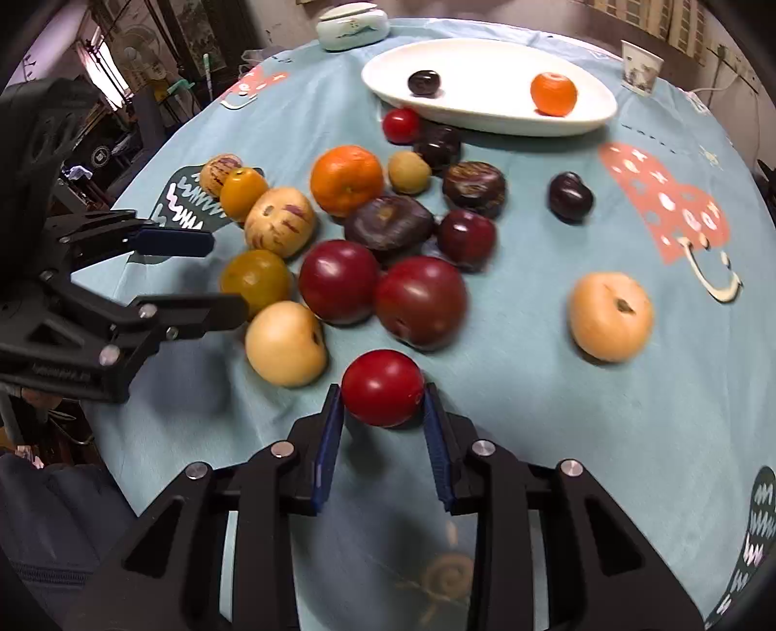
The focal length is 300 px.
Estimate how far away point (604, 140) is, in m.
0.18
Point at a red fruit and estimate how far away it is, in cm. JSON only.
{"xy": [383, 382], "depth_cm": 10.6}
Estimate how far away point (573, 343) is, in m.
0.12
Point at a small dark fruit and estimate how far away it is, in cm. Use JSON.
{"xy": [570, 198], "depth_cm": 14.0}
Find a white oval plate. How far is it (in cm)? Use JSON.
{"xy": [486, 75], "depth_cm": 23.8}
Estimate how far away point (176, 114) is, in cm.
178.1
